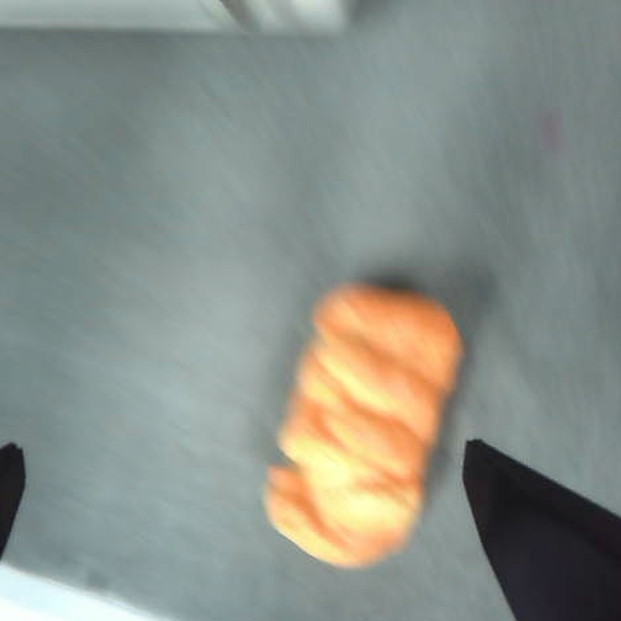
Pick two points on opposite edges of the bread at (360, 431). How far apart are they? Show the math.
True size ~ 11.2 cm
Edges: (326, 562), (397, 291)
Apparent size = sqrt((397 - 326)**2 + (562 - 291)**2) = 280 px
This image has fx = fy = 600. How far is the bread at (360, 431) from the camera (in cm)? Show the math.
Depth = focal length * true size / apparent size = 600 * 11.2 / 280 = 24.0 cm
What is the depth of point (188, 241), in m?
0.303
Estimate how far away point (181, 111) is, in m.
0.314
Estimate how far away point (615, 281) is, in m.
0.242
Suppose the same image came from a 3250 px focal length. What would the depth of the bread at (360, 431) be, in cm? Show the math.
Depth = focal length * true size / apparent size = 3250 * 11.2 / 280 = 130.0 cm
